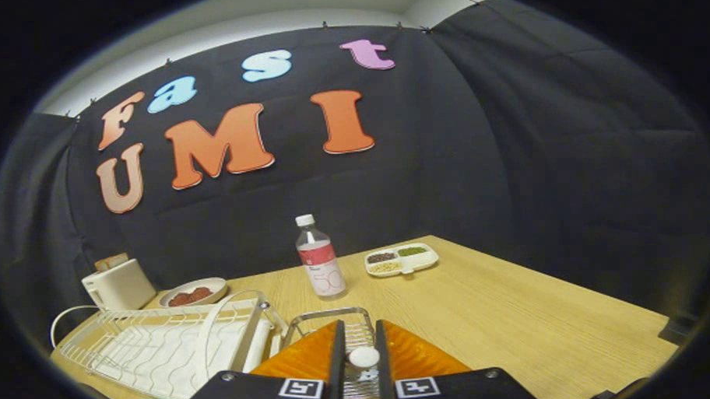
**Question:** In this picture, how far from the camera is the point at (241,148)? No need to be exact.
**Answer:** The point at (241,148) sits 67 centimetres from the camera.

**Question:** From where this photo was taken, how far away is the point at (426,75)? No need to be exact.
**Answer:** The range from the camera to the point at (426,75) is 75 centimetres.

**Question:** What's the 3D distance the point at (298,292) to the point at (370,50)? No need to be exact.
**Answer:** The straight-line distance between the point at (298,292) and the point at (370,50) is 87 centimetres.

